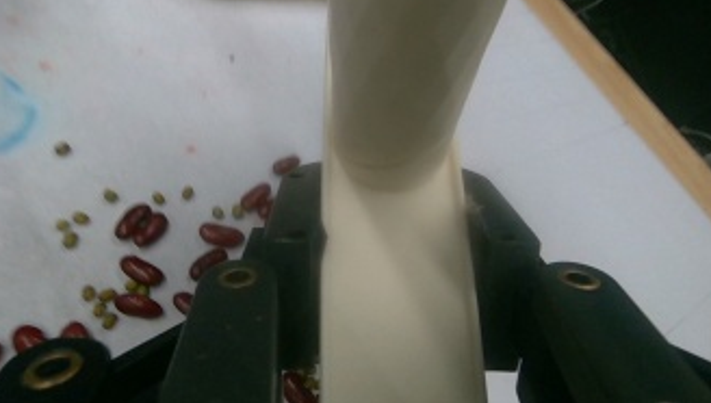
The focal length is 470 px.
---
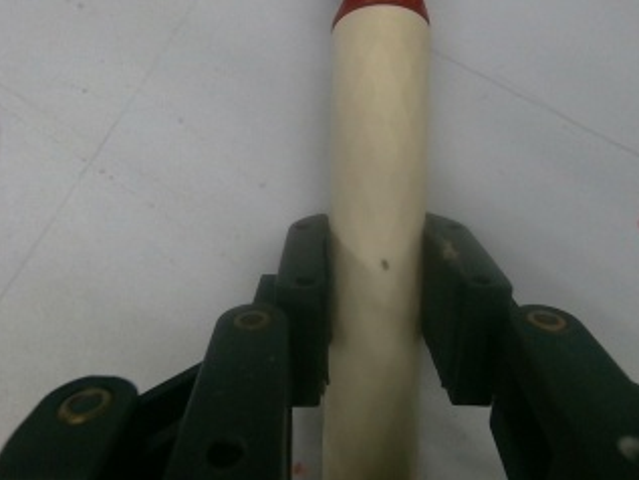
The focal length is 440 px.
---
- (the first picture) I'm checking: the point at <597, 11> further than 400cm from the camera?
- no
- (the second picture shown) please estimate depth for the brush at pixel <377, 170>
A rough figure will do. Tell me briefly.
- The scene depth at the brush at pixel <377, 170> is 8cm.
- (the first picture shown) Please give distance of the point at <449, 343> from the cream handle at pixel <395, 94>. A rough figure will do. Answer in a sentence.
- The real-world distance between the point at <449, 343> and the cream handle at pixel <395, 94> is approximately 4cm.
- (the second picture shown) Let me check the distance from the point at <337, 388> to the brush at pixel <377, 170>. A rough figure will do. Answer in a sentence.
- A straight line from the point at <337, 388> to the brush at pixel <377, 170> would be 4cm long.
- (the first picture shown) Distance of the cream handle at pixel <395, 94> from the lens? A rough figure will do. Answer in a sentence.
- The cream handle at pixel <395, 94> is at a depth of 8cm.
